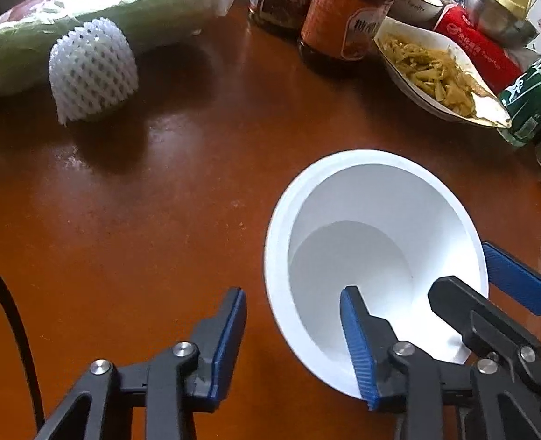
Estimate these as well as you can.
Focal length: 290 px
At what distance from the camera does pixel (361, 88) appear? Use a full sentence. The distance between the camera and pixel (361, 88) comes out to 0.227 metres.
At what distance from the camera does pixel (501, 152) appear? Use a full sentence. The distance between the camera and pixel (501, 152) comes out to 0.241 metres.
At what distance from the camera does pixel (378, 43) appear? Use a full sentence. The distance between the camera and pixel (378, 43) comes out to 0.228 metres.
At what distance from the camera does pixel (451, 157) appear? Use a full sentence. The distance between the camera and pixel (451, 157) comes out to 0.216 metres.
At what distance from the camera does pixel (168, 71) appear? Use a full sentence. The distance between the camera and pixel (168, 71) comes out to 0.198 metres.
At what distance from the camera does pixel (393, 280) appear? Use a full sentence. The distance between the camera and pixel (393, 280) comes out to 0.153 metres.
